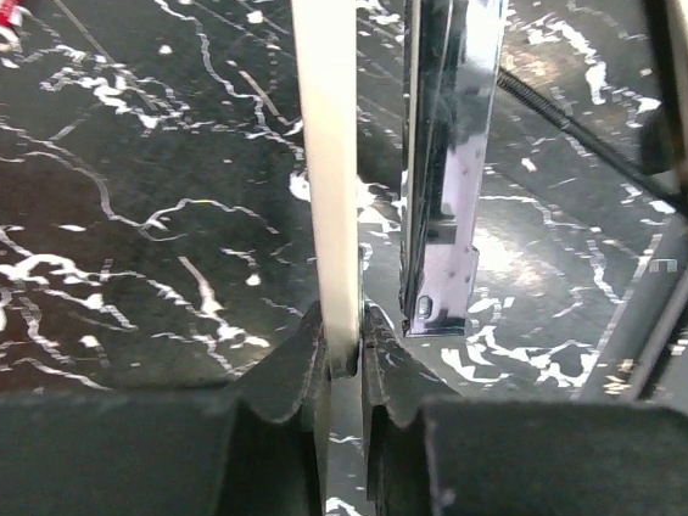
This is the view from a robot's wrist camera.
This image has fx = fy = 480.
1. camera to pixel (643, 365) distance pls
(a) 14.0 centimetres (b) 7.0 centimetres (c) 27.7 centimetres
c
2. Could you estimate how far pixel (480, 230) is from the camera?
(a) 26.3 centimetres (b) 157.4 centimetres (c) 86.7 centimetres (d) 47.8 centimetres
a
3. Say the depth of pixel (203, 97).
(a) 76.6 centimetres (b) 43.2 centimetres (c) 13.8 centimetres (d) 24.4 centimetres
d
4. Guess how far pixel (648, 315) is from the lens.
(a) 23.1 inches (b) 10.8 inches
b
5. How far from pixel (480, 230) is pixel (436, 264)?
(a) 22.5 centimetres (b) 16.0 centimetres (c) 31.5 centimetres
b
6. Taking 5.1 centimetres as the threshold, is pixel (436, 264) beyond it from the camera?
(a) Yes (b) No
a
